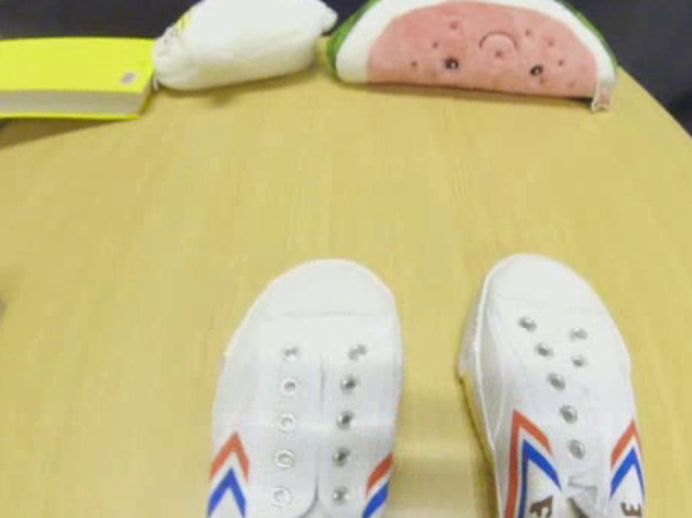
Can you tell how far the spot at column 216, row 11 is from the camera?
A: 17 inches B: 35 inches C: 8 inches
A: 17 inches
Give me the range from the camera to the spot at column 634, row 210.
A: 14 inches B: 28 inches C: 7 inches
A: 14 inches
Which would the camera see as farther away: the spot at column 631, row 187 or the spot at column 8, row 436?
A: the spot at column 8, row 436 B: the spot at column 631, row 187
B: the spot at column 631, row 187
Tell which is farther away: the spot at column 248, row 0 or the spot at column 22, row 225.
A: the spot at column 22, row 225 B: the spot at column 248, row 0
B: the spot at column 248, row 0
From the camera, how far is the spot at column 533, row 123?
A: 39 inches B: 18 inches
B: 18 inches
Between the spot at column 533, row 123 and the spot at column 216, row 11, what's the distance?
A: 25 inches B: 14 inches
B: 14 inches
